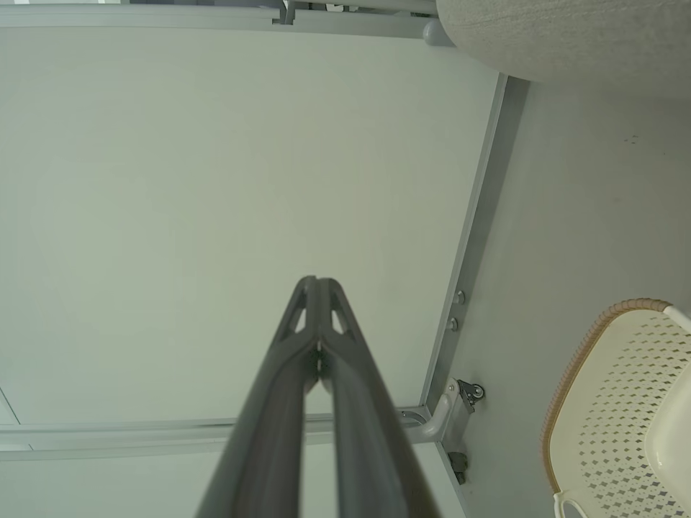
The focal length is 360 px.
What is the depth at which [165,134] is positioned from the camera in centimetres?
47.2

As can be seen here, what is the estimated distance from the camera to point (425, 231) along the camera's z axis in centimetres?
65.3

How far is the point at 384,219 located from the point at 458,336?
330 mm

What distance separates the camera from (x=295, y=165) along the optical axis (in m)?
0.537

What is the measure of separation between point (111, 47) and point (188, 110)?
0.402 ft

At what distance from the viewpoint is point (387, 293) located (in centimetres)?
69.7

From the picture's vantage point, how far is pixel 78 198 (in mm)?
485

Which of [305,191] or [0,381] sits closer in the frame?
[305,191]

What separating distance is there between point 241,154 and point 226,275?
8.34 inches

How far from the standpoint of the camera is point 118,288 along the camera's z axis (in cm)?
56.8

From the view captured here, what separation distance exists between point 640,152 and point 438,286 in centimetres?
37.0

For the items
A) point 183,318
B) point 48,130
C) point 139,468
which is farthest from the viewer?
point 139,468

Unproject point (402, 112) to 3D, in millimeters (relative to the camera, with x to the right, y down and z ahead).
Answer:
(90, -231, 567)

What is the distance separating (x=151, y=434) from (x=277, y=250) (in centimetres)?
59.2

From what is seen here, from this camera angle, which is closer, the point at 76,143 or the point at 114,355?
the point at 76,143

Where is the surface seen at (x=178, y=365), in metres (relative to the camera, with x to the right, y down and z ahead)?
(-0.345, 0.222, 0.695)

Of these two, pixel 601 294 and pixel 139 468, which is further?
pixel 139 468

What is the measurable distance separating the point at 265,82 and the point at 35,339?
0.620 meters

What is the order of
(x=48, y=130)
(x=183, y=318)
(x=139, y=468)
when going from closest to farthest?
(x=48, y=130)
(x=183, y=318)
(x=139, y=468)

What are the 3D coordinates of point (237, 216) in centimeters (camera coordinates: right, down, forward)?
(-17.3, -6.7, 55.1)

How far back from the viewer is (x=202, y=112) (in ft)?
1.560

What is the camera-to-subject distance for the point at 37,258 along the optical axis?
51.6cm

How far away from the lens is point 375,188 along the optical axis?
0.596 m
